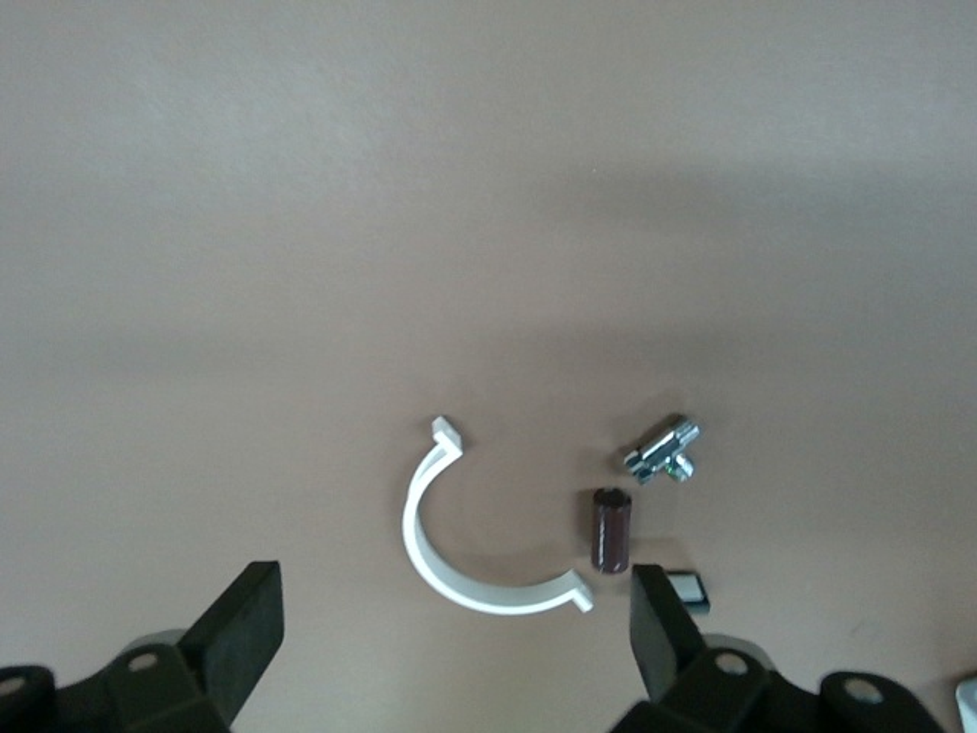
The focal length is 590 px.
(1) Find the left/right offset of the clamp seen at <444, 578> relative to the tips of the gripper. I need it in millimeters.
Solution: 29 left
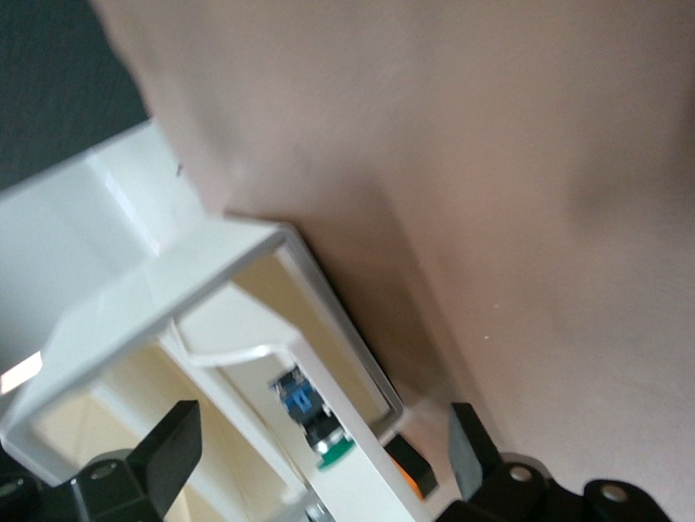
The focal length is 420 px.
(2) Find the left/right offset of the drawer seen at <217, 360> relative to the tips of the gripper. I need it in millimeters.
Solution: 76 left
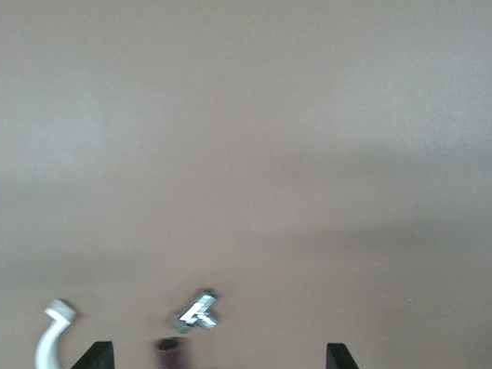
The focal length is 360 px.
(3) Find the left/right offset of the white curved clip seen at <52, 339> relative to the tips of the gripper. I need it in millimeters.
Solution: 219 left
